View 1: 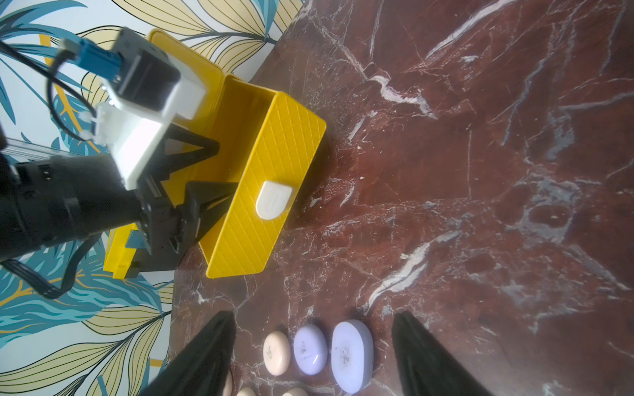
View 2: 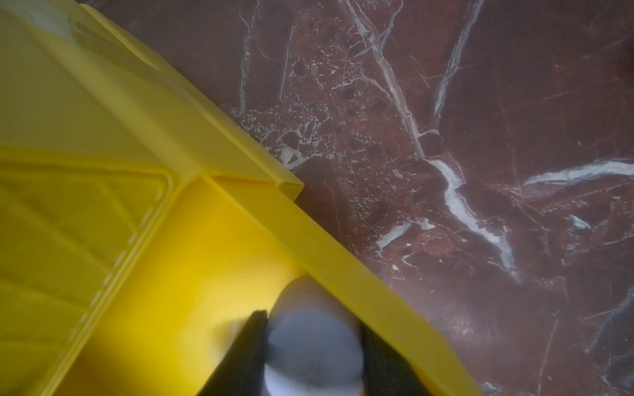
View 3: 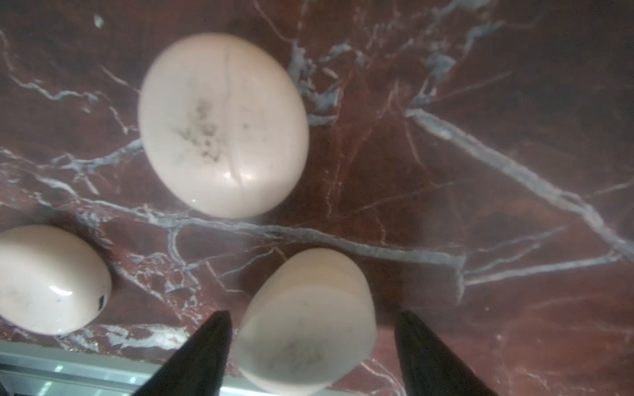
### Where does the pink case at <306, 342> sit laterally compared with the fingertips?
That's 0.2 cm left.

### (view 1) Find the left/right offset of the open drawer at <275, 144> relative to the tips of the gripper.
That's 3.6 cm left.

